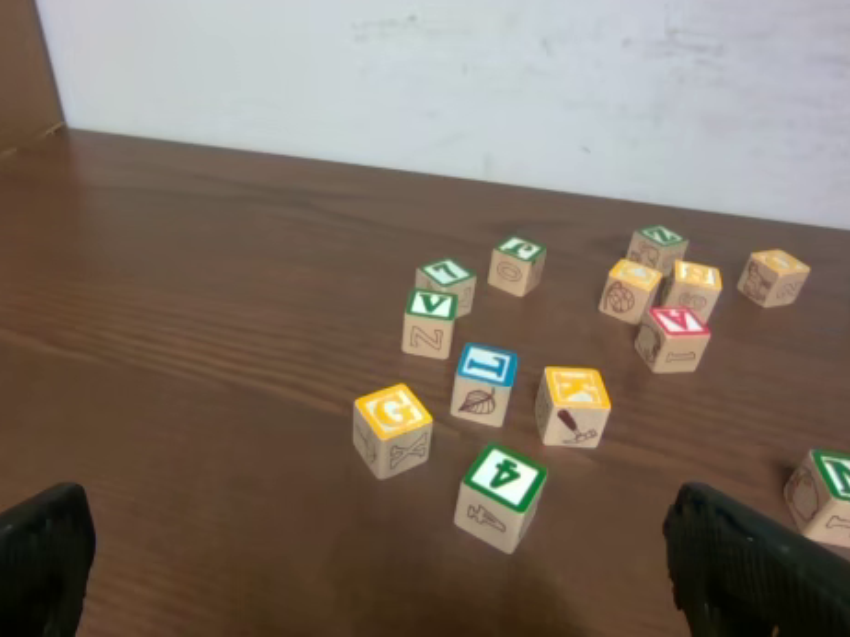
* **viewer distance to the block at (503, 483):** 26 centimetres
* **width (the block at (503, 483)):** 3 centimetres
